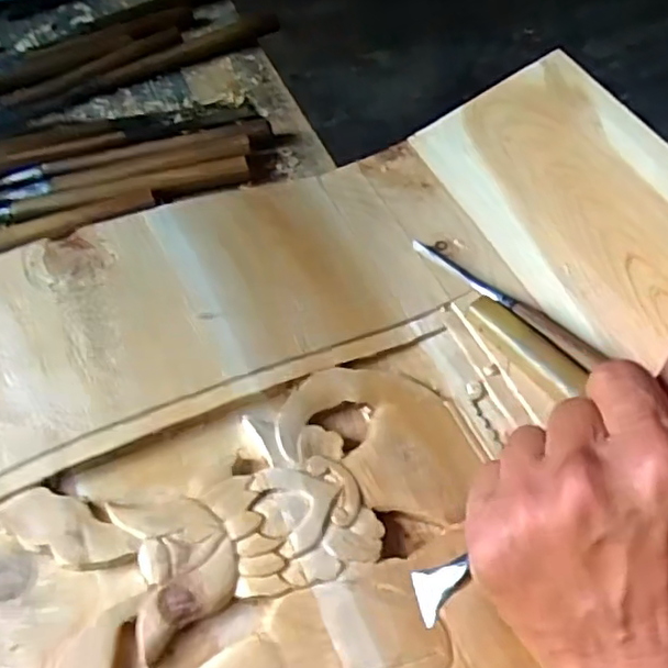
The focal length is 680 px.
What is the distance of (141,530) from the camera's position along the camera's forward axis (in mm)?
292

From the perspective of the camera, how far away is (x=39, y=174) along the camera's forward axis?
50.5 centimetres

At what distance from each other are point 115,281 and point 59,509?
0.127m

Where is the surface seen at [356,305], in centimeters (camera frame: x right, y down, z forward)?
(1.3, -1.6, 38.7)

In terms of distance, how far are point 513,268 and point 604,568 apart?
8.48 inches

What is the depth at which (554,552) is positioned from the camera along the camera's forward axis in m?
0.226

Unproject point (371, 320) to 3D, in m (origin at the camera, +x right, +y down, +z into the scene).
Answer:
(0.021, -0.008, 0.382)

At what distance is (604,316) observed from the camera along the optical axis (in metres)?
0.374

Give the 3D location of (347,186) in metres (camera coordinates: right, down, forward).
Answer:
(0.009, -0.098, 0.450)

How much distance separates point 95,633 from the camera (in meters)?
0.269

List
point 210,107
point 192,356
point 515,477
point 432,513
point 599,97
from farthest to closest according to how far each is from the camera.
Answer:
1. point 210,107
2. point 599,97
3. point 192,356
4. point 432,513
5. point 515,477

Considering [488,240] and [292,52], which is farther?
[292,52]

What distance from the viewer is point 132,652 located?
0.271 metres

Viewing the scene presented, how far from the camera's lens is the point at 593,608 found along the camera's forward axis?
228 mm

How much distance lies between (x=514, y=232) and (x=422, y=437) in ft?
0.499

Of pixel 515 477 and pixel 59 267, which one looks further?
pixel 59 267

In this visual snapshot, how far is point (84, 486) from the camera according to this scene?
0.310m

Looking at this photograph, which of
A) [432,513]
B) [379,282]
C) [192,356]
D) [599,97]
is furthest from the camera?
[599,97]

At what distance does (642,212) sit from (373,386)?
198 millimetres

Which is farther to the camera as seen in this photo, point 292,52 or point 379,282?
point 292,52

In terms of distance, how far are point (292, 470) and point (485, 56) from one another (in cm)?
128.5

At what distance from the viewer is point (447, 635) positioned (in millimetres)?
281

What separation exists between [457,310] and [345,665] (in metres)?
0.197
